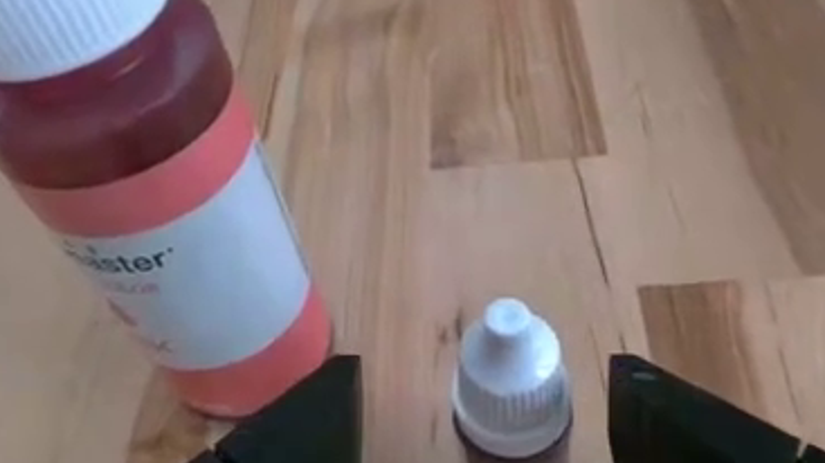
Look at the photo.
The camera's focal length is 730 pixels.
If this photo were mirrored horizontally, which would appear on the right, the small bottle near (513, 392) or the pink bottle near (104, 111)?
the pink bottle
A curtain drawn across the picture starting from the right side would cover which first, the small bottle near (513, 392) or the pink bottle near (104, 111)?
the small bottle
